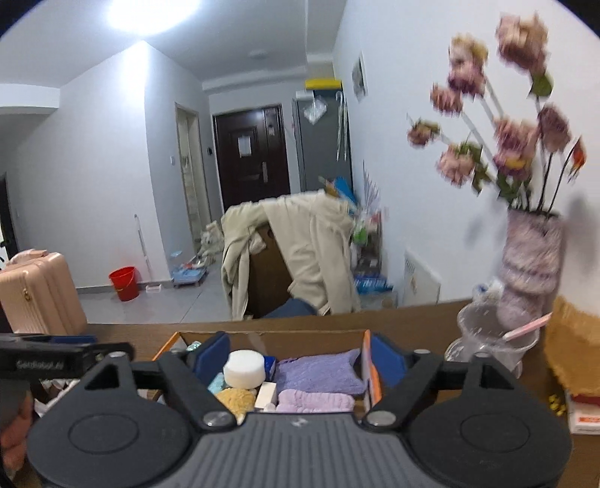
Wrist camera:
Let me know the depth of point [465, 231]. ~792 mm.
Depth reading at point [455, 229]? ~859 mm.
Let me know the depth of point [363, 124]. ~1972 mm.
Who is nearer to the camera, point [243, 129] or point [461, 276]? Point [461, 276].
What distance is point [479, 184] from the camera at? ~422 mm.
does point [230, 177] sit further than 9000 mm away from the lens No.
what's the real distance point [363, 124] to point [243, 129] ~2862 mm.
